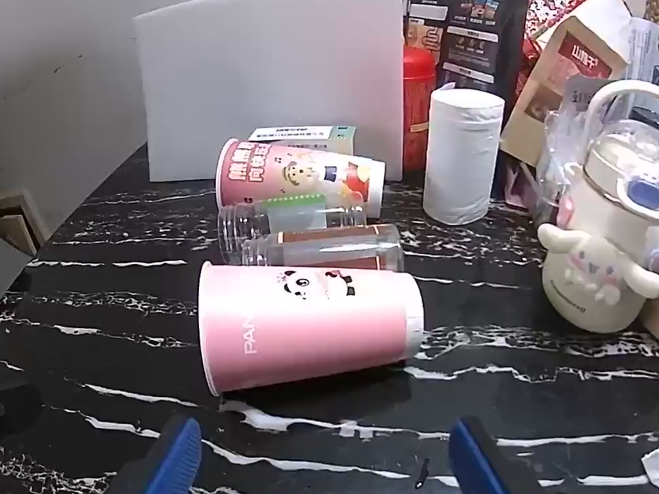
1. To bring the paper roll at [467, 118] to the pink paper cup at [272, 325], is the motion to the right or to the left in the image?
A: right B: left
B
2. Toward the white board at [291, 54]: does the pink paper cup go closer to the camera or farther from the camera?
A: closer B: farther
B
3. With the gripper fingers opening to 0.1 metres, is the pink paper cup too wide to fit between them?
A: No B: Yes
A
4. In the frame, is the paper roll to the right or to the left of the white board at [291, 54]?
A: right B: left
A
5. With respect to the picture, does the pink paper cup head down or up to reach the paper roll?
A: down B: up
B
6. Moving the white board at [291, 54] toward the pink paper cup: up or down, as seen in the picture?
A: up B: down
B
